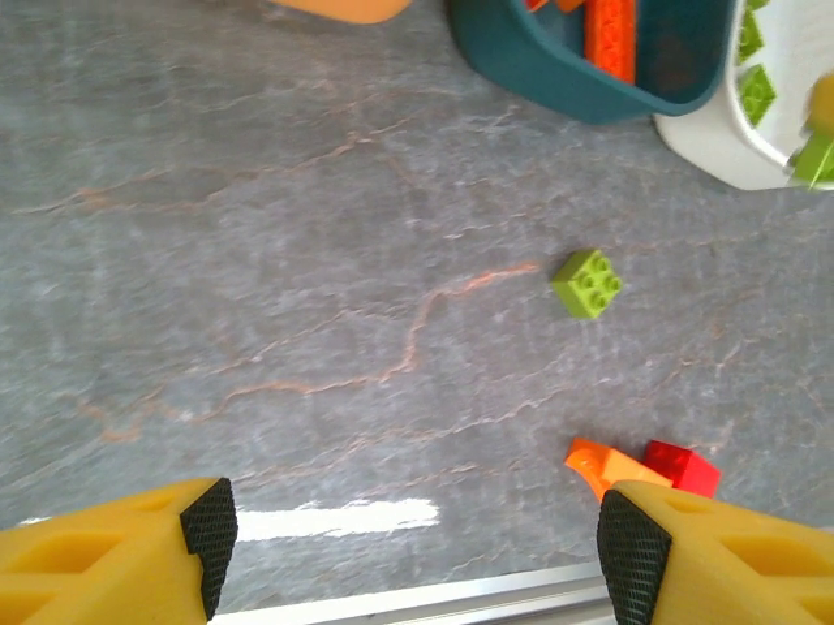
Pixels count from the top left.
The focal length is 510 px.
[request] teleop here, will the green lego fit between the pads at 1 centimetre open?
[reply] No
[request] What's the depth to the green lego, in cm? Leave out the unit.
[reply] 31.1
